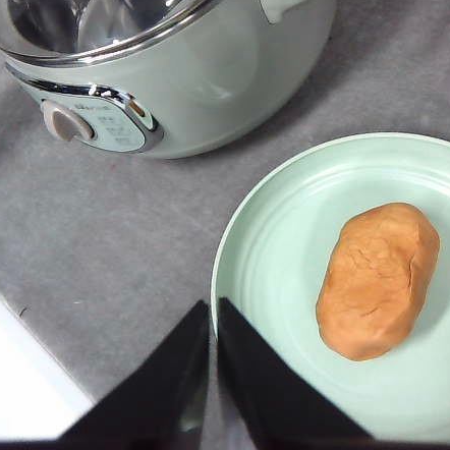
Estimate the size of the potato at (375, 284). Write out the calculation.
Real span ~ 8.8 cm
Endpoints: (352, 359), (401, 203)
Span in the image = sqrt((401 - 352)**2 + (359 - 203)**2) = 164 px
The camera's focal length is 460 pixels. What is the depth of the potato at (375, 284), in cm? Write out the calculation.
Depth = focal length * real span / span in the image = 460 * 8.8 / 164 = 24.7 cm
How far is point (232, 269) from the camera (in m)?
0.31
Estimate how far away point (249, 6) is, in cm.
25.6
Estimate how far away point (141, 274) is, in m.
0.35
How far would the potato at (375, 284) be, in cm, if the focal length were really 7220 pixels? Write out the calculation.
Depth = focal length * real span / span in the image = 7220 * 8.8 / 164 = 387.4 cm
